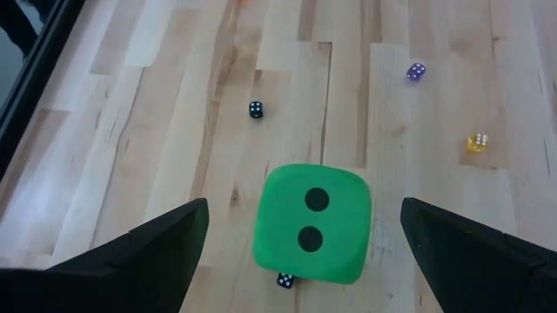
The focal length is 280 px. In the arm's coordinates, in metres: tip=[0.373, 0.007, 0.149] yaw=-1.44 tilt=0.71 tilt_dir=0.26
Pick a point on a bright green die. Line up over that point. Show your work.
Bright green die: at (314, 214)
Where the gripper would land: (310, 230)
Offset right in the picture: about 0.004 m
Offset up in the picture: about 0.012 m
Picture right, in the arm's axes = (cos(yaw), sin(yaw)) = (cos(-1.44), sin(-1.44)) = (0.130, -0.991)
Picture up, in the arm's axes = (-sin(yaw), cos(yaw)) = (0.991, 0.130)
Move = offset right * picture right + offset up * picture up = 0.004 * (0.130, -0.991) + 0.012 * (0.991, 0.130) = (0.012, -0.002) m
Target = tip + move = (0.373, 0.007) + (0.012, -0.002) = (0.385, 0.005) m
Distance to move = sqrt(0.012^2 + (-0.002)^2) = 0.012 m
Lined up to begin with (within 0.02 m)? 0.012 < 0.02, so yes
